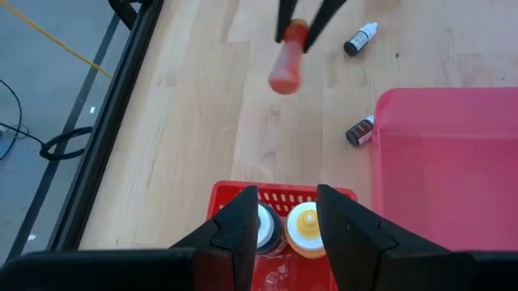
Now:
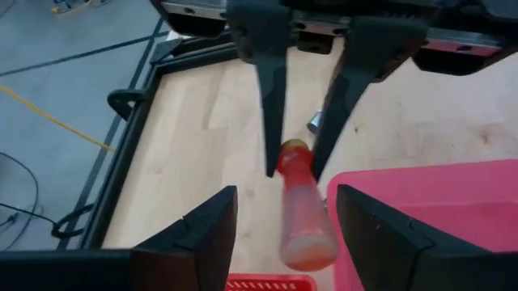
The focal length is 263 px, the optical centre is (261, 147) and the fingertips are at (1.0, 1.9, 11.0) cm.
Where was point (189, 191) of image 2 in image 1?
[206, 103]
